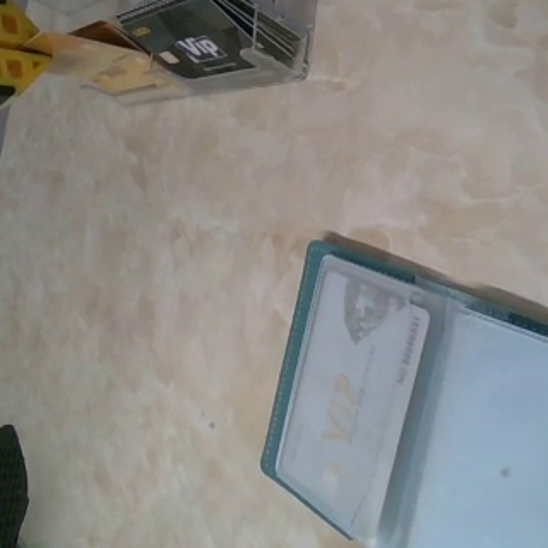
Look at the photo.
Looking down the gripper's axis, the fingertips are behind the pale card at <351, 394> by 0.129 m.
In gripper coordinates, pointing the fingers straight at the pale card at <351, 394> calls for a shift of 0.001 m to the right and 0.102 m down.
